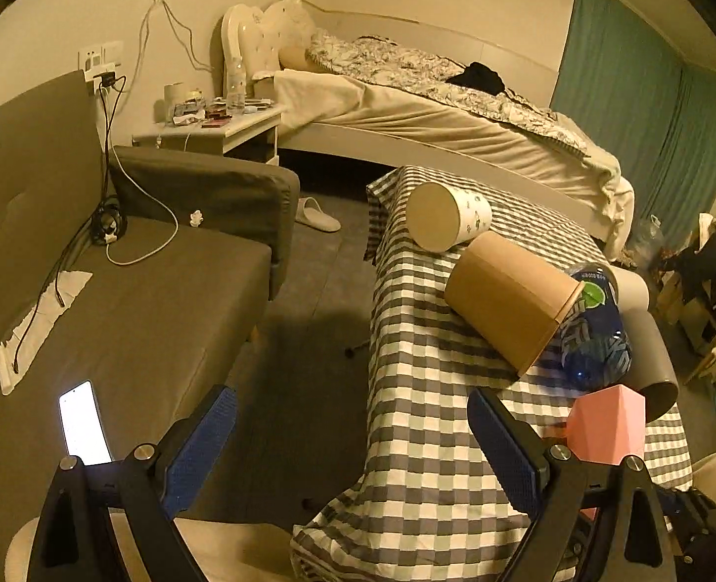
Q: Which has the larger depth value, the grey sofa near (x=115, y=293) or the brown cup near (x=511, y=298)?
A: grey sofa
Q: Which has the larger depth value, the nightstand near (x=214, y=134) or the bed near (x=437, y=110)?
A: bed
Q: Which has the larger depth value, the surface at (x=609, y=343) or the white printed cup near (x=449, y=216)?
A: white printed cup near (x=449, y=216)
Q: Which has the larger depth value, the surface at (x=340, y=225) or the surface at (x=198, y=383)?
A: surface at (x=340, y=225)
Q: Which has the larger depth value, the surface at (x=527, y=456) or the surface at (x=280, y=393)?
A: surface at (x=280, y=393)
